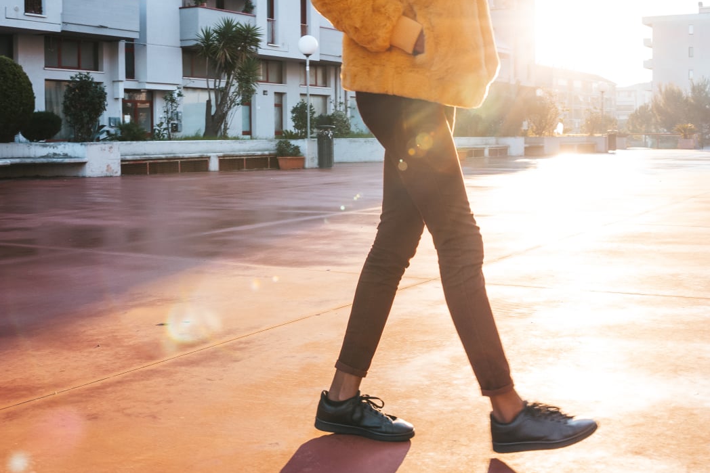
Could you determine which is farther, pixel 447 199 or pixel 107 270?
pixel 107 270

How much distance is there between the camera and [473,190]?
11.8m

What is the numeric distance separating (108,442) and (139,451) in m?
0.12

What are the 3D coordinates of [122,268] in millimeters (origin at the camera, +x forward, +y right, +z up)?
(5061, -1372, -185)

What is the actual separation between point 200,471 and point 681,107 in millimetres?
64151

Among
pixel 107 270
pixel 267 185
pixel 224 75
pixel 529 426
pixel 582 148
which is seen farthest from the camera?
pixel 582 148

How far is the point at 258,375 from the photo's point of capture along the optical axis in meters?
2.83

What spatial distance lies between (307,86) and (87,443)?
18035 millimetres

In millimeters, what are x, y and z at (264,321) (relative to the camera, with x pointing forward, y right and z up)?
(3607, -380, -353)

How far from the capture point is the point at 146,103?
25.2 m

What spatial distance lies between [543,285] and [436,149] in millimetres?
2273

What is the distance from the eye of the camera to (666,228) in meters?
6.88

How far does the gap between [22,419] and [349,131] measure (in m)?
24.6

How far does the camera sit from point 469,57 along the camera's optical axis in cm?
223

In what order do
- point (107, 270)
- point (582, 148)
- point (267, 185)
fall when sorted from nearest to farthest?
1. point (107, 270)
2. point (267, 185)
3. point (582, 148)

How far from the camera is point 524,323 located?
3468 millimetres

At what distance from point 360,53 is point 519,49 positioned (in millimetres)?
45563

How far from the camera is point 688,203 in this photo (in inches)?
370

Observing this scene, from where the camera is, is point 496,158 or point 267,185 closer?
point 267,185

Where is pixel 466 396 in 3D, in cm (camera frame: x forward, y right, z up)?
(258, 34, -48)

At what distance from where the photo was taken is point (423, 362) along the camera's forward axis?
295 centimetres

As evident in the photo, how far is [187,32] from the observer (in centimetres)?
2521
